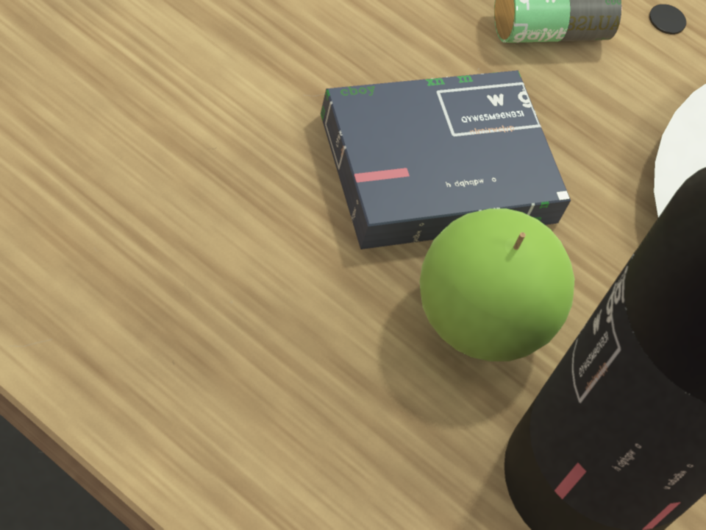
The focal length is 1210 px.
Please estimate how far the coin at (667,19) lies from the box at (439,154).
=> 7.6 inches
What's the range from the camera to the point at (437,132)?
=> 23.4 inches
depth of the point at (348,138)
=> 23.0 inches
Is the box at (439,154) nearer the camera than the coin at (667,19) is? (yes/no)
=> yes
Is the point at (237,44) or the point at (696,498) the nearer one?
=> the point at (696,498)
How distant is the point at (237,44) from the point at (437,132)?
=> 4.7 inches
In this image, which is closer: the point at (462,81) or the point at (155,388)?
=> the point at (155,388)
